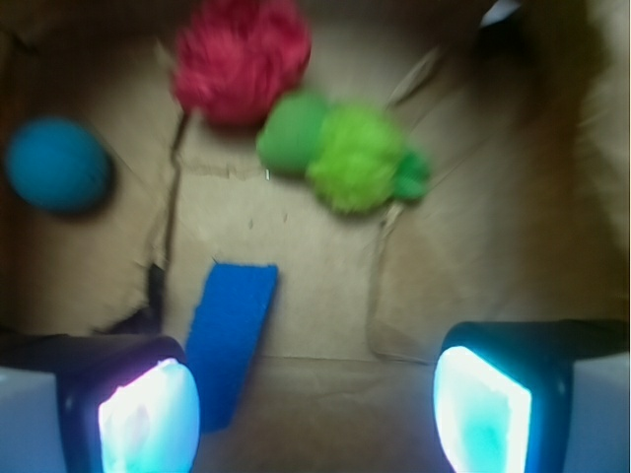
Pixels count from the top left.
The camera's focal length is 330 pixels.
The estimated depth of point (551, 188) from the camera is fourteen centimetres.
The z-distance from the camera to point (216, 373) is thirteen centimetres.
From the camera's viewpoint, the closer of point (517, 207) and point (577, 30) is point (577, 30).
Measured from the camera, point (618, 138) is six centimetres away.
The distance between the camera and point (354, 331) comes out to sixteen centimetres.
From the lens, point (413, 45) is about sixteen centimetres away.
Going straight from point (618, 138) to point (216, 373) covers fifteen centimetres.
